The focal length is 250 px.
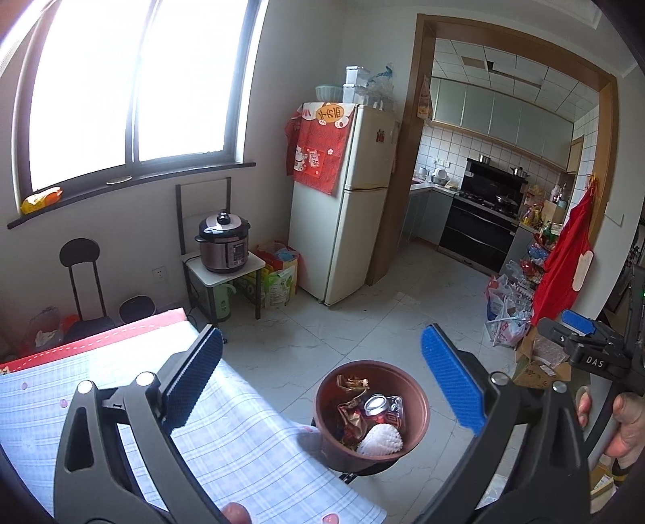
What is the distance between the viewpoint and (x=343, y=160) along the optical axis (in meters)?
1.339

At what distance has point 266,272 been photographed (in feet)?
5.174

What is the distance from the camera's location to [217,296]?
1391 mm

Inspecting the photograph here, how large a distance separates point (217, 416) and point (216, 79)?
1680 millimetres

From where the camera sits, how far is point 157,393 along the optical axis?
0.060m

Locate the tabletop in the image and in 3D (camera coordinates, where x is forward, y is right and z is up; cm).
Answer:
[226, 435], at (31.8, -16.4, -30.0)

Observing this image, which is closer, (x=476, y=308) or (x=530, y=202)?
(x=476, y=308)

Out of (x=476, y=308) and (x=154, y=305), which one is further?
(x=476, y=308)

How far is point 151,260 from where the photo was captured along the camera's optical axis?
1196mm

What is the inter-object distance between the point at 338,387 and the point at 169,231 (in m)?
1.250

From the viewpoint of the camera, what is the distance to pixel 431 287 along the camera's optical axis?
88.39 inches

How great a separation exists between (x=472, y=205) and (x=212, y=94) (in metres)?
2.859

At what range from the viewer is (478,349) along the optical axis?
5.055ft

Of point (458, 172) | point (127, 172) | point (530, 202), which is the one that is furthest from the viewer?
point (458, 172)

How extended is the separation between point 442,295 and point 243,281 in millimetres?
1759

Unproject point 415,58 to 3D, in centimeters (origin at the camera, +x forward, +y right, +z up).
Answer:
(123.9, 65.1, 141.6)

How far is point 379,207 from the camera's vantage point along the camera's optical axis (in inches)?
67.99

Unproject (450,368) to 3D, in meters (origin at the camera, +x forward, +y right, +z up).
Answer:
(0.083, 0.051, -0.043)
